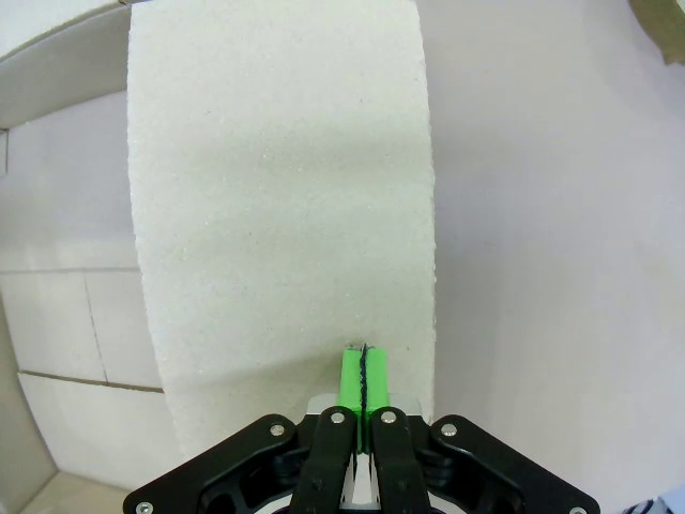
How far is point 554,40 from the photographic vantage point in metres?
0.202

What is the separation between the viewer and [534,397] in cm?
25.1

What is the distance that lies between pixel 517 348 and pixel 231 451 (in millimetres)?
215

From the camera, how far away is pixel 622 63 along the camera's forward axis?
0.656 feet

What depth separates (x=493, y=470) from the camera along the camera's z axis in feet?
0.265

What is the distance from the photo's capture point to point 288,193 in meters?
0.133

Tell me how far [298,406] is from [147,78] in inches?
5.43

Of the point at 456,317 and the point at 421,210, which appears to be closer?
the point at 421,210

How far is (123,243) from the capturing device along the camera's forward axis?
0.792 feet

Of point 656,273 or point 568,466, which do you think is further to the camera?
point 568,466

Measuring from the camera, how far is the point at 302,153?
0.131 metres

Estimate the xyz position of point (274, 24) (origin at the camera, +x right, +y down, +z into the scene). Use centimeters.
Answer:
(-2.4, -8.4, 11.5)

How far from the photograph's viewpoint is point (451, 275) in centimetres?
23.7

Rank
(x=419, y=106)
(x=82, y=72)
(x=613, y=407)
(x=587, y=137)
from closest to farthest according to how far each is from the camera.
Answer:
(x=419, y=106) < (x=82, y=72) < (x=587, y=137) < (x=613, y=407)

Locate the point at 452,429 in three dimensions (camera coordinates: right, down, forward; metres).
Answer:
(0.030, 0.044, 0.096)

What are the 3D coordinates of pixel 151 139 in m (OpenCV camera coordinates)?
(-0.071, -0.047, 0.126)

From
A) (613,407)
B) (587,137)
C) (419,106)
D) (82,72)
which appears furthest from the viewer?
(613,407)

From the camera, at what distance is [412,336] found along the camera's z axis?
14.5 centimetres

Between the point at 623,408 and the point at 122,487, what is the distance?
1.509 feet

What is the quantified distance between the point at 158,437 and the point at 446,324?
9.47 inches

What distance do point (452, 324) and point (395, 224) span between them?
0.423 ft

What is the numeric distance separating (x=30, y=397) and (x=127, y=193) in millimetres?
242
